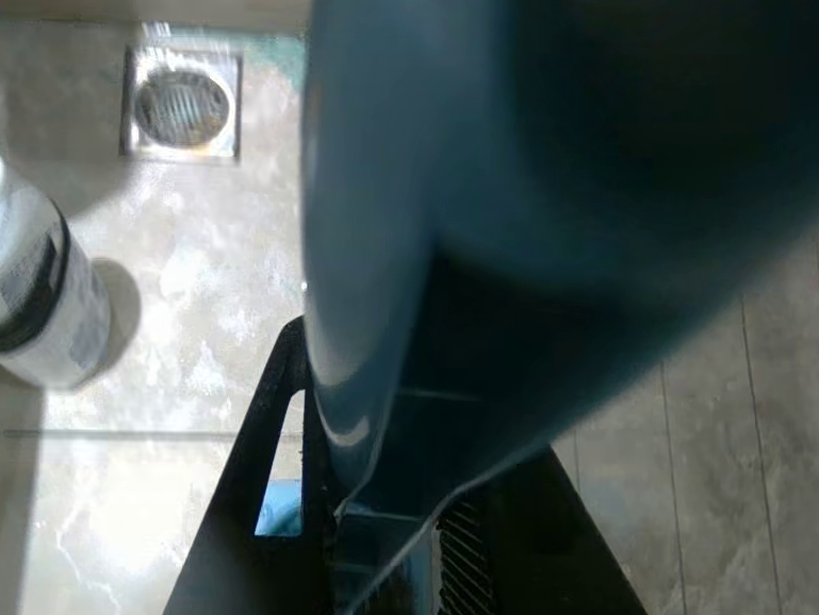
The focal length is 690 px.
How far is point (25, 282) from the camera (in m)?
0.359
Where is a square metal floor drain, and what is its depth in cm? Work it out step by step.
Location: (181, 83)
Endpoints: (124, 100), (239, 108)
Span in the image = sqrt((239 - 124)**2 + (108 - 100)**2) = 115 px
True span ~ 9.8 cm
Distance = focal length * true span / span in the image = 690 * 9.8 / 115 = 58.8 cm
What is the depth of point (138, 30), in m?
0.598
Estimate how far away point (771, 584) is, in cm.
55.0
